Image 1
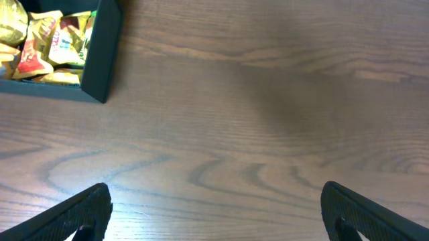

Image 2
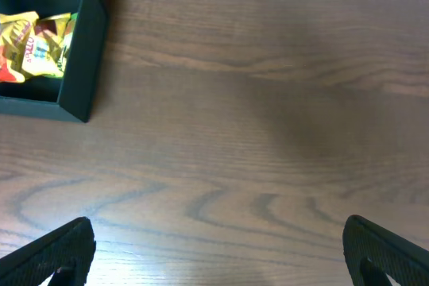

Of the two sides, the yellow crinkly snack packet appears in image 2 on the left.
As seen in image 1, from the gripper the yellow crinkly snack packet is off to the left.
